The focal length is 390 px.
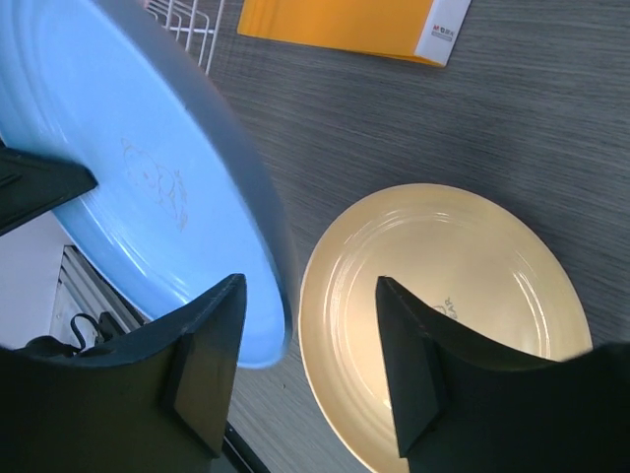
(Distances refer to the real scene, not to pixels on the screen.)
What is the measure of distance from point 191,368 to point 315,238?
26.3cm

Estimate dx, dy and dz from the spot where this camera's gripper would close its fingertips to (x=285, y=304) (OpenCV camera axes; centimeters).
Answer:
(-0.8, 0.6, -1.5)

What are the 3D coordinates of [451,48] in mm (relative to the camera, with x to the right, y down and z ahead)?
(93, -128, 263)

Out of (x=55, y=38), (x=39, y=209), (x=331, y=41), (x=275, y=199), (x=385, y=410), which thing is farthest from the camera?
(x=331, y=41)

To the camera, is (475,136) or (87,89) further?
(475,136)

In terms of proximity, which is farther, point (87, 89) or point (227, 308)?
point (87, 89)

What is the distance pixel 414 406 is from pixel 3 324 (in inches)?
34.65

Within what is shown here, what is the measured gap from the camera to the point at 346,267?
297 mm

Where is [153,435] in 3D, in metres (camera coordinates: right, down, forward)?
(-0.028, 0.034, 0.066)

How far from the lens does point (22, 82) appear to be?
0.186m

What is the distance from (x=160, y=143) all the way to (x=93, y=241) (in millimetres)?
118

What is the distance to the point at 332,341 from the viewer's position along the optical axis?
30.7 cm

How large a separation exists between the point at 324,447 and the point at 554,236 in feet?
0.828

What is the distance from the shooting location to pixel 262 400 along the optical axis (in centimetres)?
38.4

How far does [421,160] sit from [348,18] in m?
0.136

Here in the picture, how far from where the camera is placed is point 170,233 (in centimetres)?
20.8

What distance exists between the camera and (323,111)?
13.20 inches

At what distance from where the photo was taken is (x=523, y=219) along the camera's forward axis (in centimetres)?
23.6

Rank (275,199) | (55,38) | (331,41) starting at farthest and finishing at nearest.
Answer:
1. (331,41)
2. (55,38)
3. (275,199)

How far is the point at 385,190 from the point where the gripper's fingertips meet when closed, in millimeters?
127

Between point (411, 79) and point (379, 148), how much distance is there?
0.055 m

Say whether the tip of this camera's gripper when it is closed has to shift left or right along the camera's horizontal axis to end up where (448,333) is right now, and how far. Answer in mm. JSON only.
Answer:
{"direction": "right", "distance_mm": 33}

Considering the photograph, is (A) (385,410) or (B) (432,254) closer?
(B) (432,254)

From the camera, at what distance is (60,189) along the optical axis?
221mm

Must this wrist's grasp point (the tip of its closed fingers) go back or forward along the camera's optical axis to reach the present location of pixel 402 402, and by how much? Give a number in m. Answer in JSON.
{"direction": "back", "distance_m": 0.050}

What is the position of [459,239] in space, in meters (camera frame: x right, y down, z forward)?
(0.090, 0.002, 0.244)

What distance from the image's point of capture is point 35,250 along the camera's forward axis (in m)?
0.703
